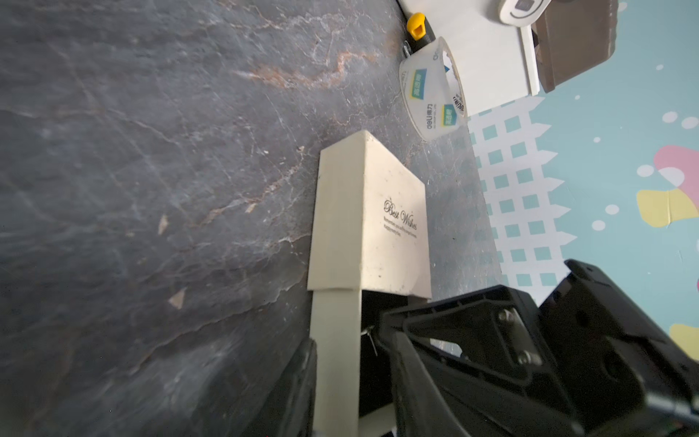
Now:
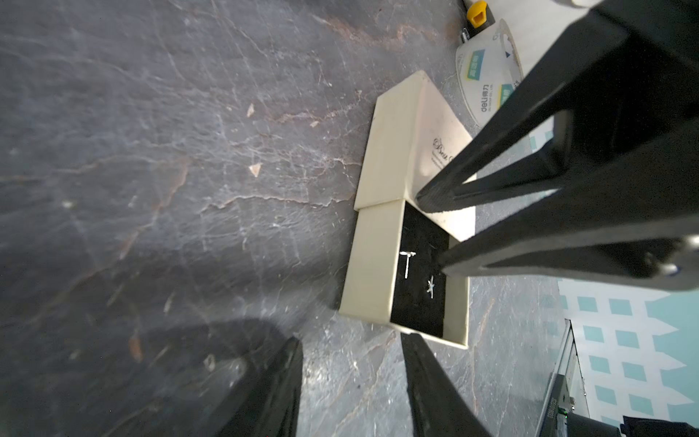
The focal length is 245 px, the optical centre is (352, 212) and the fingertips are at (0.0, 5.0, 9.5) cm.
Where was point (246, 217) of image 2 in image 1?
[171, 366]
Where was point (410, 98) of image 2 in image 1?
[359, 162]
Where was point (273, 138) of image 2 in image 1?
[198, 248]
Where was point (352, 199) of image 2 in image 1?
[304, 279]
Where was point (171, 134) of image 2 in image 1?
[39, 307]
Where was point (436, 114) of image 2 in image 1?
[383, 173]
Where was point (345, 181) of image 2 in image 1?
[294, 261]
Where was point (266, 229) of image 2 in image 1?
[202, 368]
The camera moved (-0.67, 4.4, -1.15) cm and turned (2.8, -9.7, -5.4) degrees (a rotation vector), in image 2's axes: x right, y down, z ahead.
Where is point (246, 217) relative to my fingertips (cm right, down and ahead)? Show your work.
In image 1: (171, 366)
Lens distortion: small
Without the rotation = (171, 366) rotated by (-2.8, 9.7, 5.4) degrees = (212, 351)
Parallax in y = 351 - 217 = 134 px
Pixels from centre = 351 - 212 = 139 px
Depth = (focal length * move down - pixels from centre * move ahead) / parallax = (245 * 4.4 - 139 * (-1.15)) / 134 = (1078 - (-159.85)) / 134 = 1237.85 / 134 = 9.2 cm
Right of the camera = (x - centre x) * depth / focal length = (246 - 352) * 9.2 / 245 = -4.0 cm
Down from the camera = (y - centre y) * depth / focal length = (217 - 212) * 9.2 / 245 = 0.2 cm
From the fingertips = (right, down, depth) - fingertips = (-4.0, 0.2, 9.2) - (0.0, 5.0, 9.5) = (-4.0, -4.8, -0.3) cm
Between the fingers? no
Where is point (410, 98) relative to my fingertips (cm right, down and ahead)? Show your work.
In image 1: (359, 162)
Lens distortion: small
Without the rotation = (359, 162) rotated by (-2.8, 9.7, 5.4) degrees = (405, 176)
Parallax in y = 176 - 98 = 78 px
Pixels from centre = 176 - 212 = -36 px
Depth = (focal length * move down - pixels from centre * move ahead) / parallax = (245 * 4.4 - (-36) * (-1.15)) / 78 = (1078 - 41.4) / 78 = 1036.6 / 78 = 13.3 cm
Right of the camera ~ 3.2 cm
Down from the camera ~ -5.8 cm
From the fingertips = (right, down, depth) - fingertips = (3.2, -5.8, 13.3) - (0.0, 5.0, 9.5) = (3.2, -10.8, 3.8) cm
Between the fingers? no
